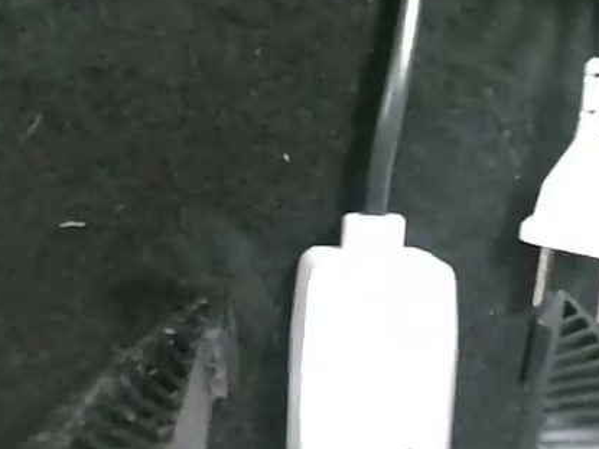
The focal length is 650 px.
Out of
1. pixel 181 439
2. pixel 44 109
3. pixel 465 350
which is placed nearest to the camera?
pixel 181 439

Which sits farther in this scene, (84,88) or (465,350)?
(465,350)

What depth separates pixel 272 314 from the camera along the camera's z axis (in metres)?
0.137

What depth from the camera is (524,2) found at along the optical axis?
0.435 ft

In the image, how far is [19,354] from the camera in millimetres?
129

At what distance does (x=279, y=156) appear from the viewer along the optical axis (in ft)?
0.427

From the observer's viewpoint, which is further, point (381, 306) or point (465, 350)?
point (465, 350)

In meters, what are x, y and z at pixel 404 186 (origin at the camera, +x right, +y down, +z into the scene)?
(0.022, -0.008, 0.136)

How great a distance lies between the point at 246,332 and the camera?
0.137m

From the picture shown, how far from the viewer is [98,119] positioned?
123 millimetres

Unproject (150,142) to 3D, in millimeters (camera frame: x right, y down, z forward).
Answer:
(-28, -16, 125)

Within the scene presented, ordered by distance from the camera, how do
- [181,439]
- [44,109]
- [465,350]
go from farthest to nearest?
[465,350], [44,109], [181,439]

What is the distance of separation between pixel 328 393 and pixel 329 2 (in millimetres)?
74

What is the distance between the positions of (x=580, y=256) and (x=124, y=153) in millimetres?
101

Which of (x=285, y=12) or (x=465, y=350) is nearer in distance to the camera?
(x=285, y=12)

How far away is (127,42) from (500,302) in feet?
0.312

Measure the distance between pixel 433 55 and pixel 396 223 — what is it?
3.5 centimetres

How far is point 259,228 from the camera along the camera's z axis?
13.2 cm

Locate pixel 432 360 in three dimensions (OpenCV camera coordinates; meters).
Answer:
(0.025, 0.025, 0.123)

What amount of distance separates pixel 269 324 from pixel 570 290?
0.226 feet

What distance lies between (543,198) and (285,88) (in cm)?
5.7

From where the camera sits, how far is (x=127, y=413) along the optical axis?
97 millimetres

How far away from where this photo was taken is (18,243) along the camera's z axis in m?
0.124
